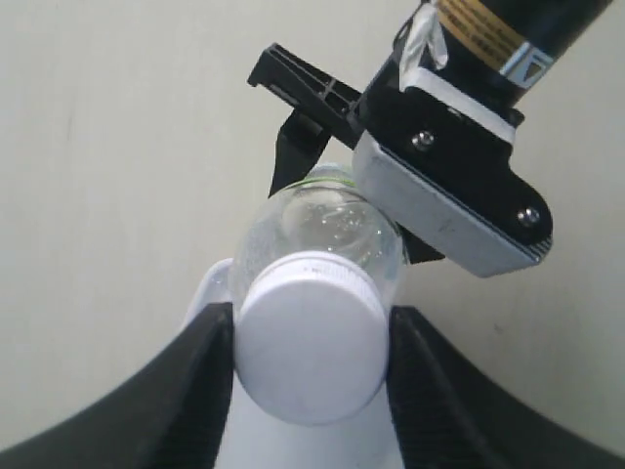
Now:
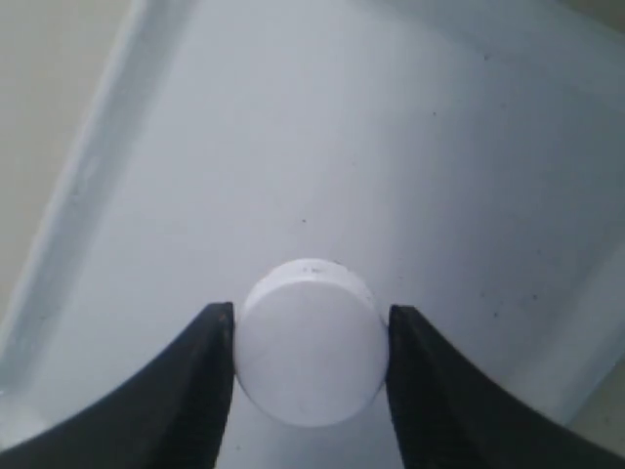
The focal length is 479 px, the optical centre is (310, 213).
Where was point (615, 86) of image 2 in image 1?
hidden
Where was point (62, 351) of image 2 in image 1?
out of view
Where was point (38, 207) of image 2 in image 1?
hidden
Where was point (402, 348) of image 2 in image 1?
on the gripper
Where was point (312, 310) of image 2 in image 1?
moved
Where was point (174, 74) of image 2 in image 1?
hidden
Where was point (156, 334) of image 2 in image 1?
out of view
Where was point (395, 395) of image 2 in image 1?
on the gripper
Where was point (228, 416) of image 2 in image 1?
on the gripper
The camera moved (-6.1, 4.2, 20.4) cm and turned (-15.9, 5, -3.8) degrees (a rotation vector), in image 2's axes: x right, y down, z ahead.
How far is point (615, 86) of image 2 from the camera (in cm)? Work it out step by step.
Same point in image 1: hidden, so can't triangulate
Depth ≈ 13.7 cm
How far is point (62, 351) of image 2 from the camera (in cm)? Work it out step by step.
Same point in image 1: out of view, so can't triangulate
Depth ≈ 20.3 cm
